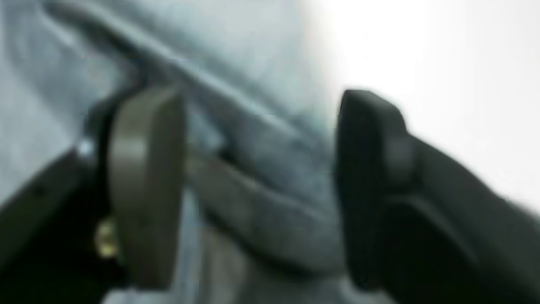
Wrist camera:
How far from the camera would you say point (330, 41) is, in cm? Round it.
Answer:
about 16cm
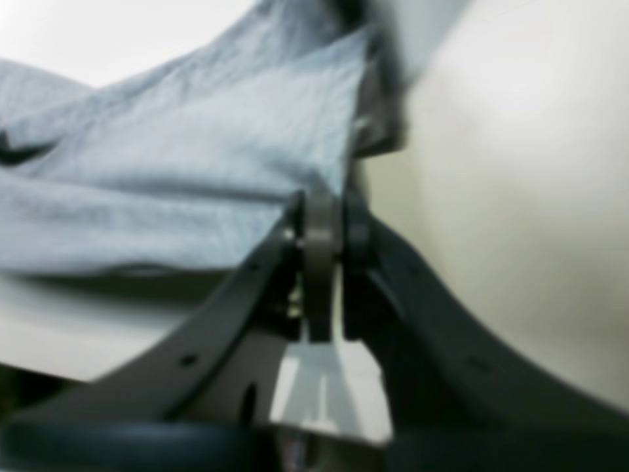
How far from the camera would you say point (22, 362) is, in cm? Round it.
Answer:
about 32cm
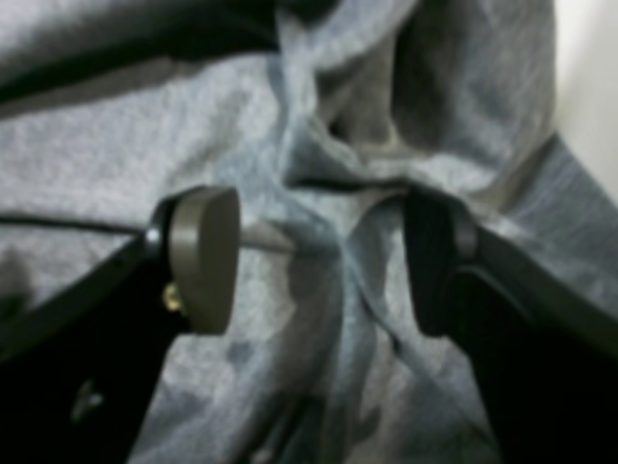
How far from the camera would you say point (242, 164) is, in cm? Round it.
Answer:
about 13cm
